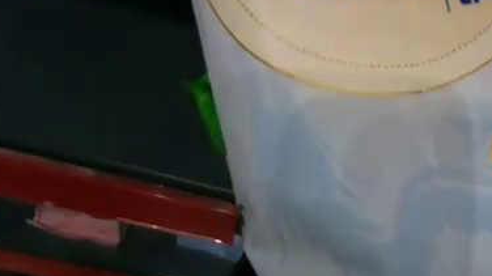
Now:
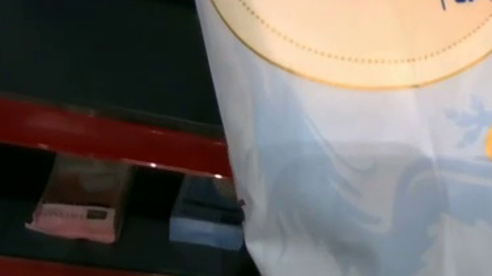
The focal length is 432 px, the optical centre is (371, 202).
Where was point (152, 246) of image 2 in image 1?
[159, 250]
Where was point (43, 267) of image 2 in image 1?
[46, 264]
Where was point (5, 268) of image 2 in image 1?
[8, 262]
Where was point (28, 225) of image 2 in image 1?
[29, 221]
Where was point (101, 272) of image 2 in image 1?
[105, 274]
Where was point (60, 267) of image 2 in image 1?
[63, 266]
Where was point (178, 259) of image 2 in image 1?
[185, 266]
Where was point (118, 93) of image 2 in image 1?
[108, 140]
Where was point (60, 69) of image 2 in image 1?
[42, 106]
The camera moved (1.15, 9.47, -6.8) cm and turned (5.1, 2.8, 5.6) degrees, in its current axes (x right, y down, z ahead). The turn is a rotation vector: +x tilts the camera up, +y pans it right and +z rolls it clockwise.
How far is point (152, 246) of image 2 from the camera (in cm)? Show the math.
Match in image 1: (159, 250)
Lens distortion: small
With the camera's turn undone = (159, 250) rotated by (-5.1, -2.8, -5.6) degrees = (136, 314)
Disparity in y = 314 − 246 = 68 px
Pixels from centre = 314 − 202 = 112 px
Depth = (focal length × move down − pixels from centre × move ahead) ÷ disparity = (432 × 9.47 − 112 × (-6.8)) ÷ 68 = (4091.04 − (-761.6)) ÷ 68 = 4852.64 ÷ 68 = 71.4 cm
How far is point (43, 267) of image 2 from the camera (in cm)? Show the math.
Match in image 1: (46, 264)
Lens distortion: small
With the camera's turn undone = (46, 264) rotated by (-5.1, -2.8, -5.6) degrees = (14, 342)
Disparity in y = 342 − 267 = 75 px
Pixels from centre = 342 − 202 = 140 px
Depth = (focal length × move down − pixels from centre × move ahead) ÷ disparity = (432 × 9.47 − 140 × (-6.8)) ÷ 75 = (4091.04 − (-952)) ÷ 75 = 5043.04 ÷ 75 = 67.2 cm
